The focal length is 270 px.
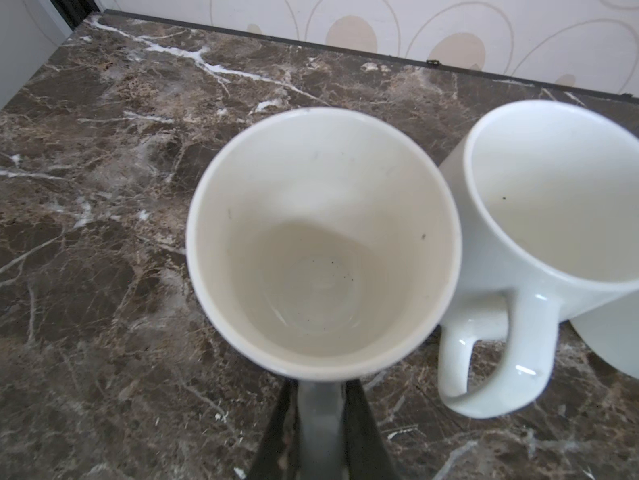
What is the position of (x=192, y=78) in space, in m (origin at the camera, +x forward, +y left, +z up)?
(0.253, 0.118, 0.140)

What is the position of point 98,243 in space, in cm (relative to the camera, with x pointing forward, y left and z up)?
(18.8, 15.5, -0.3)

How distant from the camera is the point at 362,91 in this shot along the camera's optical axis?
0.25 metres

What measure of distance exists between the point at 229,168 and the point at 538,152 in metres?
0.14

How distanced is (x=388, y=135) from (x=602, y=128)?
0.10 m

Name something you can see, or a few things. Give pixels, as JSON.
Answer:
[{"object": "mug", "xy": [313, 257]}]

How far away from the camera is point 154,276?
0.589 ft

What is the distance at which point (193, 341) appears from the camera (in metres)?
0.16

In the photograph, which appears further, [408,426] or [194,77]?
[194,77]

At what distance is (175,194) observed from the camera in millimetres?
204

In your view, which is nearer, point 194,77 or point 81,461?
point 81,461

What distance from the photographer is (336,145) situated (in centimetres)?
10.1

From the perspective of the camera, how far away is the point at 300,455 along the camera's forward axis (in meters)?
0.06

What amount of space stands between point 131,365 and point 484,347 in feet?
0.69

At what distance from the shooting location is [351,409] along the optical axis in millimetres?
73

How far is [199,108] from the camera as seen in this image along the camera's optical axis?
9.39 inches

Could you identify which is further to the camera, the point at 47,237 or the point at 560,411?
the point at 47,237

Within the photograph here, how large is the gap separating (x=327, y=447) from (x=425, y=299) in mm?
44
